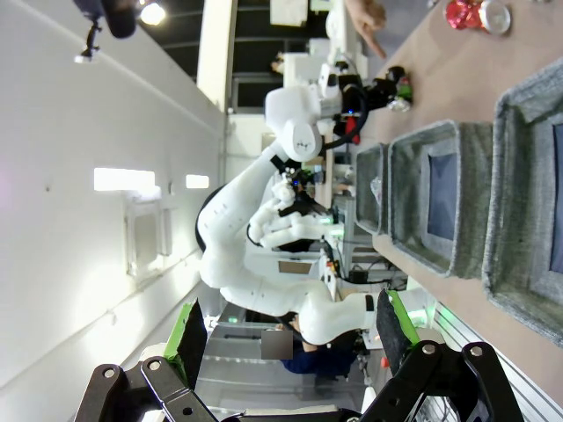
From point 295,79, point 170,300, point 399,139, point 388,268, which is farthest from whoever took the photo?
point 295,79

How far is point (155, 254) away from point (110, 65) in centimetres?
193.3

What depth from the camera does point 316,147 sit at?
0.726 metres

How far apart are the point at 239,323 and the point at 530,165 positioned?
4.732m

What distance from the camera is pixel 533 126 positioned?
27.3 cm

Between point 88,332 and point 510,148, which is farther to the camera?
point 88,332

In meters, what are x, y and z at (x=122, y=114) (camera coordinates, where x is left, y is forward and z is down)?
(1.354, 2.464, -0.909)

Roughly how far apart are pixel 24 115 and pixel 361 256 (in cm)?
264.8

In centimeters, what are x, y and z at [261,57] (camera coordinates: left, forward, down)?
(32.9, 551.4, -303.6)

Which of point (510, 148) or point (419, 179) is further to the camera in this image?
point (419, 179)

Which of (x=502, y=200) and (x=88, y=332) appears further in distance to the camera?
(x=88, y=332)

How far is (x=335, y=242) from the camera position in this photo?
8.208 feet

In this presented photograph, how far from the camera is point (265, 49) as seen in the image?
216.79 inches

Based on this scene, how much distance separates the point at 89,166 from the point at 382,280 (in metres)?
2.450

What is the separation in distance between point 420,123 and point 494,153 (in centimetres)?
41.3

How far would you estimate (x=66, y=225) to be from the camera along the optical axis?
1.885 m

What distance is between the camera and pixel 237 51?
5.497 metres

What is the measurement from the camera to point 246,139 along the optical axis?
18.310 ft

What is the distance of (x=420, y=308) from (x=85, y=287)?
2.243m

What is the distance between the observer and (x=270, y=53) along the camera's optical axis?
18.080 ft

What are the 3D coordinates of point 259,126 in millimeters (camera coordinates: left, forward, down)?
(344, 5574, -1666)

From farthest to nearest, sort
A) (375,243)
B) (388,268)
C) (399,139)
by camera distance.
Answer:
(388,268) > (375,243) > (399,139)

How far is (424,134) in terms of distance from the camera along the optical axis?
19.74 inches
